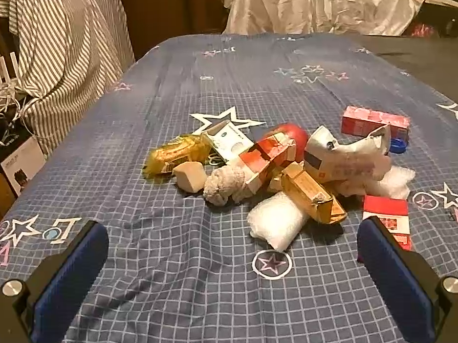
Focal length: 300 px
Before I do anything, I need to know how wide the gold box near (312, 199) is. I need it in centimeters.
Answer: 3.4 cm.
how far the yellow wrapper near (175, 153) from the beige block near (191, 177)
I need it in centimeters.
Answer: 6.3 cm.
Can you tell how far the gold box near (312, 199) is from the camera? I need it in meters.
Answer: 0.290 m.
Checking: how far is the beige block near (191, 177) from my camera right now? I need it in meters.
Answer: 0.360 m.
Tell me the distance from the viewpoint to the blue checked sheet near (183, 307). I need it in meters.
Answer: 0.231 m.
